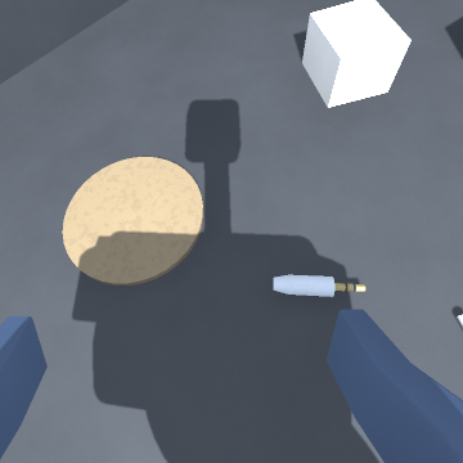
Q: What's the distance from the claw tips to the block at x=353, y=52 in cm? No need to be exact. Just the number.
A: 18
Q: The coaster at x=133, y=221 sideways from the fingers: how far in cm? No need to be exact. Just the number. Count right as positive.
A: -3
Q: how far do the fingers have to go forward to get to the plug at x=313, y=286
I need it in cm. No need to be exact. Just the number.
A: 4
Q: Is the plug at x=313, y=286 left or right of the robot hand?
A: right
Q: With 5 centimeters more along my pointing direction, would I still be short of the coaster at x=133, y=221? Answer yes or no.
A: yes
Q: If you want to line up with the surface at x=84, y=342, is it a left or a right move?
A: left
Q: Is the surface at x=84, y=342 still farther away than 2 centimeters along the line the tool tip is pointing? Answer yes or no.
A: yes
